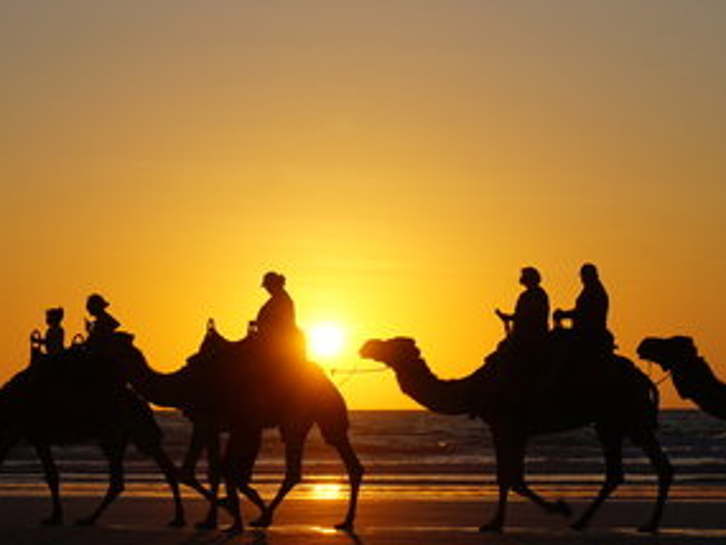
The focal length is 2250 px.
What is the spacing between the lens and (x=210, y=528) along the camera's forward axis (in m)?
24.0

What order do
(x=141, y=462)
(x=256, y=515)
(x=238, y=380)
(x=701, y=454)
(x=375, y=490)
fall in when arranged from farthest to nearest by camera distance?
(x=701, y=454)
(x=141, y=462)
(x=375, y=490)
(x=256, y=515)
(x=238, y=380)

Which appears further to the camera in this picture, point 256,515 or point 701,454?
point 701,454

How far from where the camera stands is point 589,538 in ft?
73.3

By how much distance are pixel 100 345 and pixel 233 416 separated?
2057mm

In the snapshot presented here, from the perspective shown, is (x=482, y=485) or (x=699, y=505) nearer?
(x=699, y=505)

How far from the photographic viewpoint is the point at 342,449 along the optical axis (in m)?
23.5

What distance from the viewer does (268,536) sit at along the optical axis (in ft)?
75.1

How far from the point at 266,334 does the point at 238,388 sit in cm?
62

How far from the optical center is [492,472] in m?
50.9

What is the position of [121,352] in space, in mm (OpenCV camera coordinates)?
(-2633, 873, 24487)

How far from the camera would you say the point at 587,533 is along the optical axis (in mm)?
23442

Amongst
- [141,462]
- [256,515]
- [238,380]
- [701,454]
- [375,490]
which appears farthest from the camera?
[701,454]

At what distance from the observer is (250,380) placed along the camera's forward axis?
75.8 ft

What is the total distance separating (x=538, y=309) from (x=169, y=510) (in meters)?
7.58

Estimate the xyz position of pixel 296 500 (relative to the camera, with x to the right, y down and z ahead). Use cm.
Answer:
(-98, 339, 3350)

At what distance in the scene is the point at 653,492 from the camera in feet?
121

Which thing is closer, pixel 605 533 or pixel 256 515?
pixel 605 533

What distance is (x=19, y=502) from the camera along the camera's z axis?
101ft

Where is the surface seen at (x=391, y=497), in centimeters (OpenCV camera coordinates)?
(43, 344, 3435)

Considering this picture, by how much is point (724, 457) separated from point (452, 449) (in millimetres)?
10339

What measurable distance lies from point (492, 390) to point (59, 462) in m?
39.9

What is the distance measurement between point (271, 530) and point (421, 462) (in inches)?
1459
